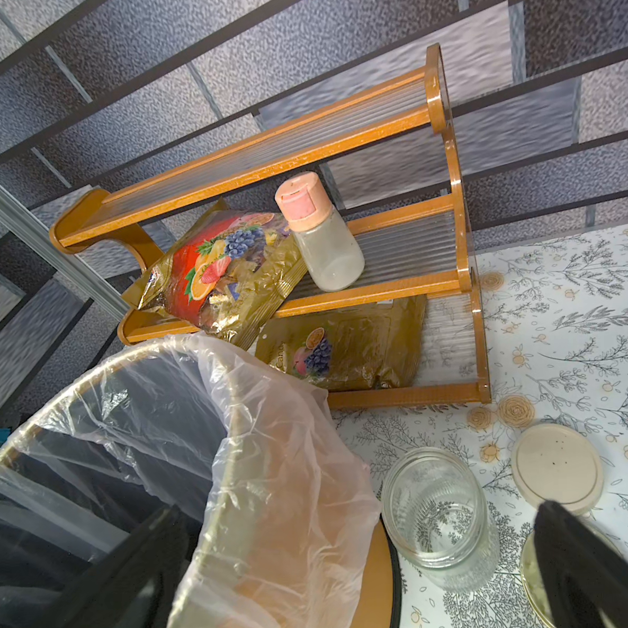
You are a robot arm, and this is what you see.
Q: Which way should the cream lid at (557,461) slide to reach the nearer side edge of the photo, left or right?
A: right
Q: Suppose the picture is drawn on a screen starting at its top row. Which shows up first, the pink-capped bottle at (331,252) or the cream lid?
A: the pink-capped bottle
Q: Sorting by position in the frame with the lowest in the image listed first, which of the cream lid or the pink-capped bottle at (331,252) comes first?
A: the cream lid
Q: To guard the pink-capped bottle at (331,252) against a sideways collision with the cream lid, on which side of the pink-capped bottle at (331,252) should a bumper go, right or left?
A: right
